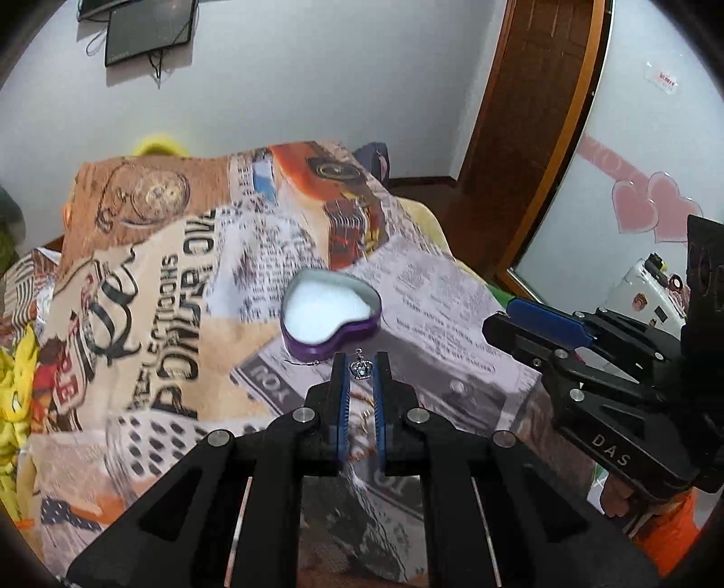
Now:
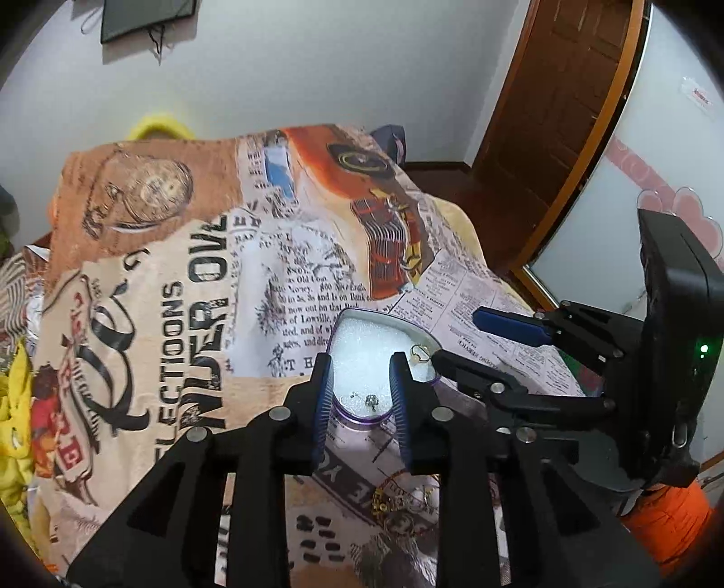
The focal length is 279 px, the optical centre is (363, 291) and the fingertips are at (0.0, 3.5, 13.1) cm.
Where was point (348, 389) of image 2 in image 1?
[297, 324]
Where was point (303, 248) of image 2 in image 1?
[274, 231]
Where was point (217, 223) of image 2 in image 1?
[208, 214]
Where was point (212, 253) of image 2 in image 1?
[203, 234]
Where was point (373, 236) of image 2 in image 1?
[335, 224]
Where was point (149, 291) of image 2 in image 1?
[151, 262]
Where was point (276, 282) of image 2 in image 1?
[250, 253]
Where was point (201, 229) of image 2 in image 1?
[195, 218]
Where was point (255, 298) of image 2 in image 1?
[233, 262]
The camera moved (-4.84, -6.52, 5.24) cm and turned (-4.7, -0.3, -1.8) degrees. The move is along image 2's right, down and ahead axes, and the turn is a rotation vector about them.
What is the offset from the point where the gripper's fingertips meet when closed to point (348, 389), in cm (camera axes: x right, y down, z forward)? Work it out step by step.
In image 1: (297, 324)
Lens distortion: small
With the camera's turn undone = (297, 324) rotated by (4.7, 0.3, 1.8) degrees = (298, 299)
Disparity in y = 299 - 389 = -90 px
Pixels from centre = 299 - 291 = 8 px
Depth = (focal length · move down - pixels from centre · move ahead) / disparity = (279 · (-6.52) - 8 · 5.24) / (-90) = (-1819.08 - 41.92) / (-90) = -1861 / (-90) = 20.7 cm
Right of the camera ≈ -1.2 cm
Down from the camera ≈ 7.6 cm
Offset = (right, down, depth) - fingertips = (-1.2, 7.6, 20.7) - (0.0, 3.5, 13.1) = (-1.2, 4.1, 7.6) cm
Between the fingers? no
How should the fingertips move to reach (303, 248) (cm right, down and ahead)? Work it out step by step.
In image 1: (274, 231)
Lens distortion: too large to triangulate
Depth ≈ 28.6 cm
Right of the camera ≈ -6.3 cm
Down from the camera ≈ -4.5 cm
Offset = (right, down, depth) - fingertips = (-6.3, -4.5, 28.6) - (0.0, 3.5, 13.1) = (-6.3, -8.0, 15.5) cm
Between the fingers? no
